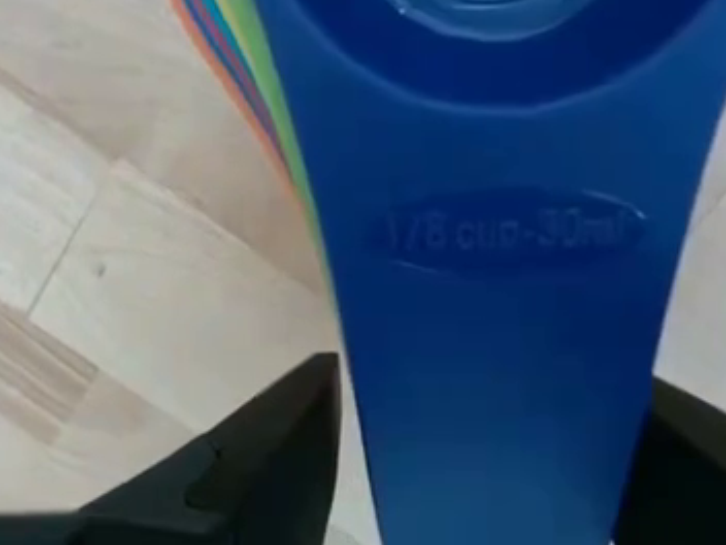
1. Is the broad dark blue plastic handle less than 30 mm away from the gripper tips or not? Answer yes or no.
No
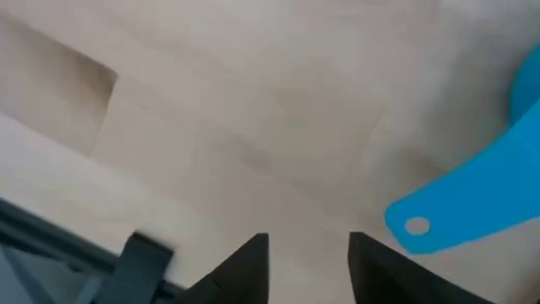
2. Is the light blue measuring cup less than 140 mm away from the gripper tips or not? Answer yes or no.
Yes
